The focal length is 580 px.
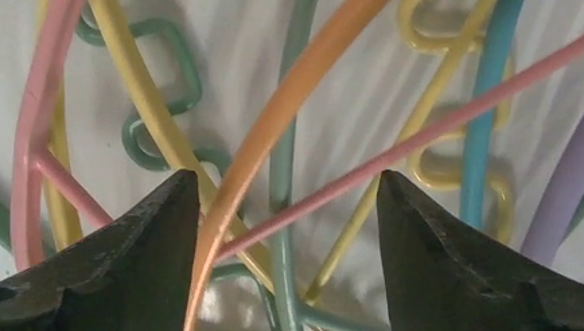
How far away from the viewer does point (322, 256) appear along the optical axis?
0.216m

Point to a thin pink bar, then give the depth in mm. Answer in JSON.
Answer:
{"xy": [556, 59], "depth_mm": 174}

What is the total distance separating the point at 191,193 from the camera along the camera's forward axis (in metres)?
0.133

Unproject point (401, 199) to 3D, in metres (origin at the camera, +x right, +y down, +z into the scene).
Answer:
(0.023, 0.007, 0.120)

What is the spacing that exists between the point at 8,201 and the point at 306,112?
0.119 m

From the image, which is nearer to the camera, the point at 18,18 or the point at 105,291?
the point at 105,291

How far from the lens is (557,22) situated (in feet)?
0.560

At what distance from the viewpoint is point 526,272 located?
0.085 metres

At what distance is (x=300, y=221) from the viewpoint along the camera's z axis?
21.0 cm

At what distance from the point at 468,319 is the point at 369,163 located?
0.122 m

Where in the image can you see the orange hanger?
[351, 6]

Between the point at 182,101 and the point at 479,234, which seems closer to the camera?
the point at 479,234

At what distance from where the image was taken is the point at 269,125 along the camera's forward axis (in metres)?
0.140

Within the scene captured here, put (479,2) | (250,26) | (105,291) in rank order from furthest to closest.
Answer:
(250,26), (479,2), (105,291)

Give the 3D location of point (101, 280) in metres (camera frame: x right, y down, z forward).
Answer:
(-0.026, 0.016, 0.081)

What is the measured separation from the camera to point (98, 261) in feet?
0.291

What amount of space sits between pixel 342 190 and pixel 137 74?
7.8 cm

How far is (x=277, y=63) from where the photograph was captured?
0.186m
